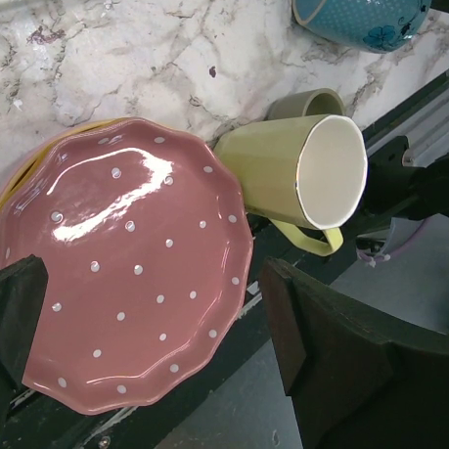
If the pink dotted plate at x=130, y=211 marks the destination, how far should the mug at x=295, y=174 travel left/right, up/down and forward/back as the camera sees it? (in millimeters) 110 millimetres to the left / 24 millimetres down / 10 millimetres forward.
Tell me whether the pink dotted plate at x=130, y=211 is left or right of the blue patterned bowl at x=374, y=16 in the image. Left.
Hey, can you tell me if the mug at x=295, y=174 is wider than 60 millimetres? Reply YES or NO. YES.
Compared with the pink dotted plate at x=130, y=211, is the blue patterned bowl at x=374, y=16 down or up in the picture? Up.
